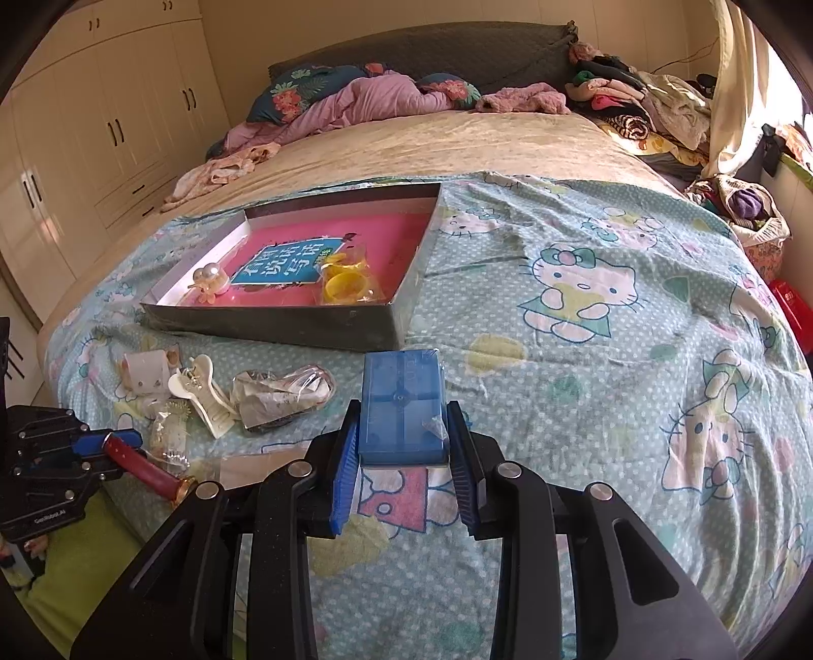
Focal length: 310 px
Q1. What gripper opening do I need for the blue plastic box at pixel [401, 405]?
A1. approximately 2.8 cm

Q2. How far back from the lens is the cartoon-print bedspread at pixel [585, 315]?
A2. approximately 19.4 cm

